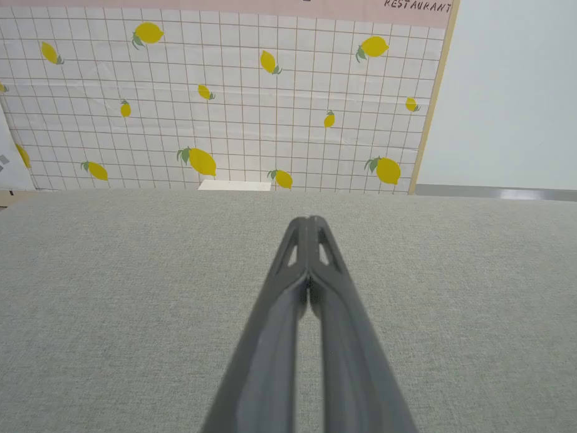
From the viewpoint of this photo, the surface at (x=119, y=214) is 16.5 inches away.
Of the pair the surface at (x=413, y=68) and the surface at (x=477, y=354), the one farther out is the surface at (x=413, y=68).
The camera sees the surface at (x=86, y=366) at a depth of 9.1 inches.
